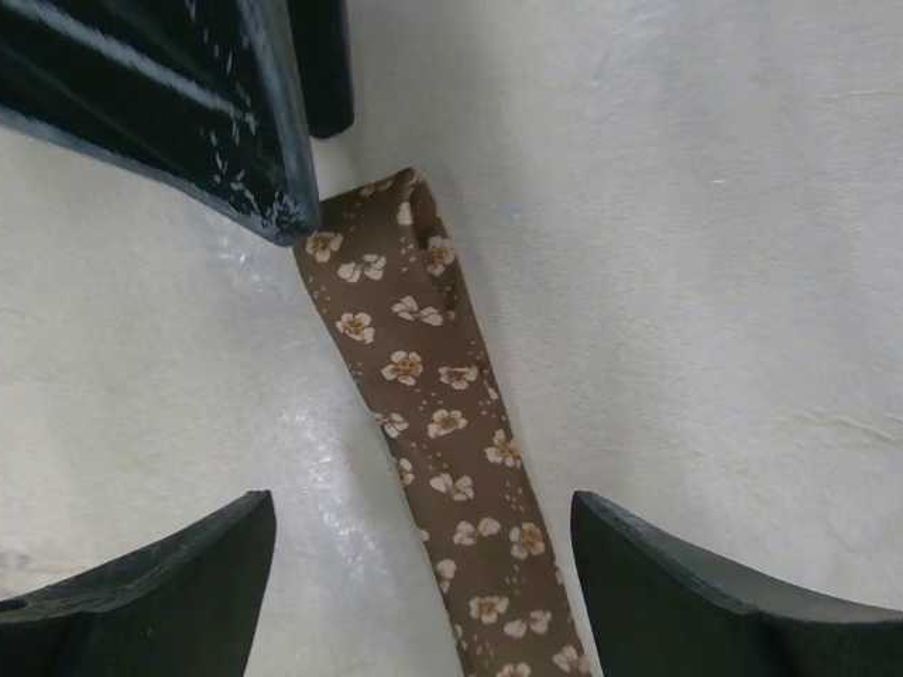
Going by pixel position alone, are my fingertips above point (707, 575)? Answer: Yes.
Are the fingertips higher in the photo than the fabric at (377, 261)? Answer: No.
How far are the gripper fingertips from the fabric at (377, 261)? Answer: 5.9 cm.
